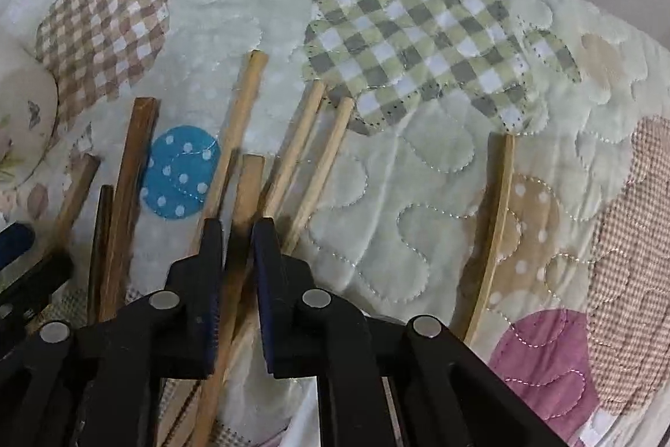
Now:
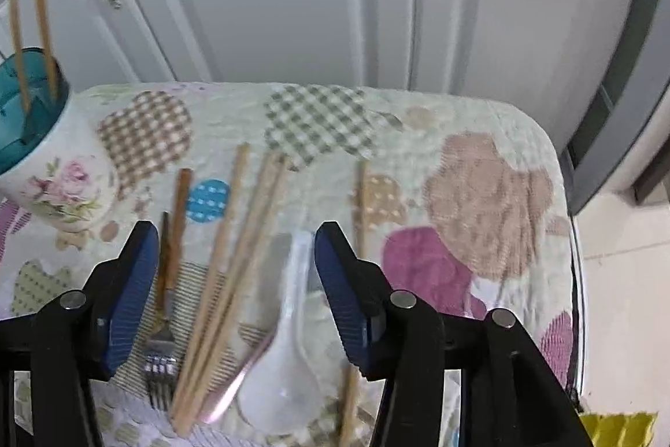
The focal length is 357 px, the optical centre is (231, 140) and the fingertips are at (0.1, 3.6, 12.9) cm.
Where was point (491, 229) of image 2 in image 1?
[649, 325]
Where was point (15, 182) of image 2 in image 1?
out of view
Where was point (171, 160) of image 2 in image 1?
[128, 75]
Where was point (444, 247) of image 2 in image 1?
[586, 353]
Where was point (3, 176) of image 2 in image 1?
out of view
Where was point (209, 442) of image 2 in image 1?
out of view
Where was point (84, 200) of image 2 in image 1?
out of view
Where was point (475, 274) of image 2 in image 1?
[599, 404]
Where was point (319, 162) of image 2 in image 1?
[414, 120]
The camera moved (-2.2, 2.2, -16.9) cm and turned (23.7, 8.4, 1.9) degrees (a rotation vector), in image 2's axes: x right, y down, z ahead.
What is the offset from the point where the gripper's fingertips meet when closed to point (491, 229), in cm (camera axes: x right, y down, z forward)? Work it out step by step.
In image 1: (649, 325)
Lens distortion: too large to triangulate
Depth by eye ≈ 20.5 cm
Right of the camera ≈ 19.1 cm
Down from the camera ≈ 6.6 cm
From the fingertips = (right, down, depth) - fingertips = (19.1, 6.6, 20.5) - (0.1, 3.6, 12.9) = (19.0, 3.0, 7.6) cm
Between the fingers? no
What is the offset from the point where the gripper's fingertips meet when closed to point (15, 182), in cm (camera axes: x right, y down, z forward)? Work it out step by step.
In image 1: out of view, so can't triangulate
Depth by eye ≈ 23.4 cm
Right of the camera ≈ -16.3 cm
Down from the camera ≈ 3.2 cm
From the fingertips = (right, down, depth) - fingertips = (-16.3, 3.2, 23.4) - (0.1, 3.6, 12.9) = (-16.4, -0.4, 10.5) cm
Between the fingers? no
